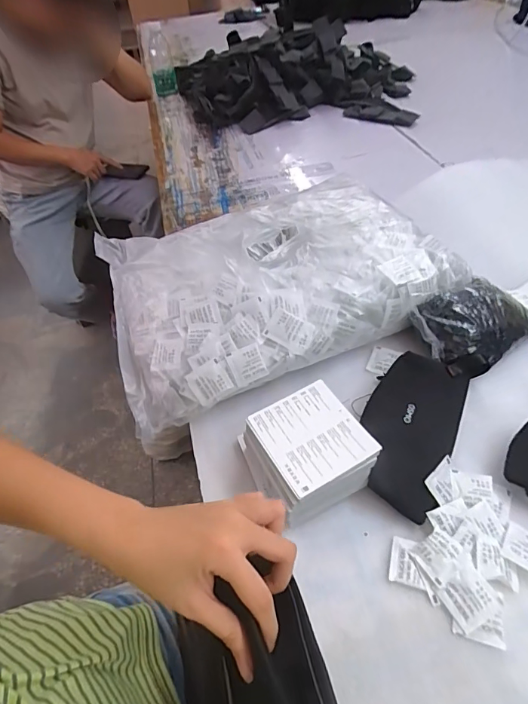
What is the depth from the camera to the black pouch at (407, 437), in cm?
45.7
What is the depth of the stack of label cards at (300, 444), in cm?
42.5
